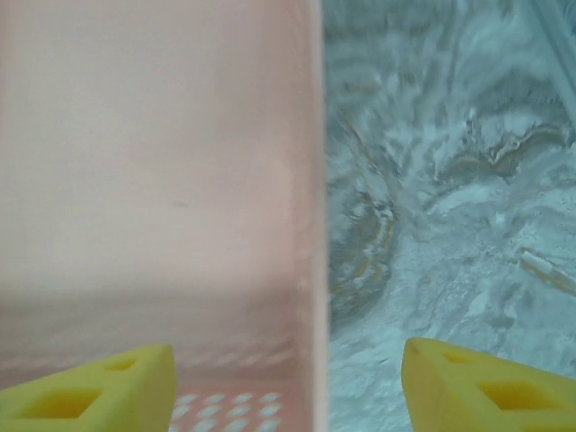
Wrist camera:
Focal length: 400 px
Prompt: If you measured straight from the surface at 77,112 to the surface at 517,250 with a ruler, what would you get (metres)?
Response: ~0.29 m

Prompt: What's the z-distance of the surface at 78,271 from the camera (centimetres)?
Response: Approximately 24 cm.

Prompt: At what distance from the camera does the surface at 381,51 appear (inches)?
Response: I'd say 10 in.

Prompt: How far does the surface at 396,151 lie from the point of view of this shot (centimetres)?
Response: Around 25 cm.

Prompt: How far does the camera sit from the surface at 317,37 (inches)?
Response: Somewhere near 10 in.

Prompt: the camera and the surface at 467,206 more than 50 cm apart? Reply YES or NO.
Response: NO

